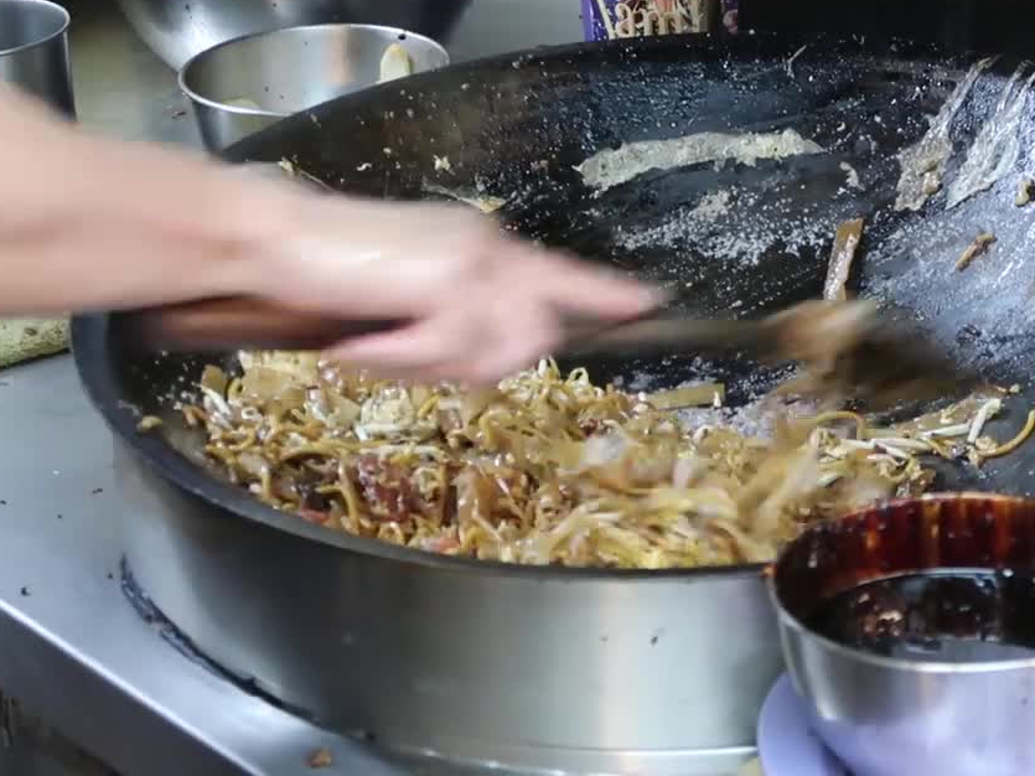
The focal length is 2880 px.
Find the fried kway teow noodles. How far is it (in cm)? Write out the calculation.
Position in the image: (557, 460)
Edge pixels: (207, 448), (1000, 454)
Size in pixels = sqrt((1000 - 207)^2 + (454 - 448)^2) = 793 px
Actual size: about 34.9 cm
Depth = focal length * actual size / size in pixels = 2880 * 34.9 / 793 = 126.7 cm
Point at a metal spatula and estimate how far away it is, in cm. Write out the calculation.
Position in the image: (780, 336)
Edge pixels: (113, 317), (977, 381)
Size in pixels = sqrt((977 - 113)^2 + (381 - 317)^2) = 866 px
Actual size: about 41.5 cm
Depth = focal length * actual size / size in pixels = 2880 * 41.5 / 866 = 138.0 cm
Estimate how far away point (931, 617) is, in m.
1.036
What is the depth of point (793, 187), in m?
1.468
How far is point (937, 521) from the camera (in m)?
1.058
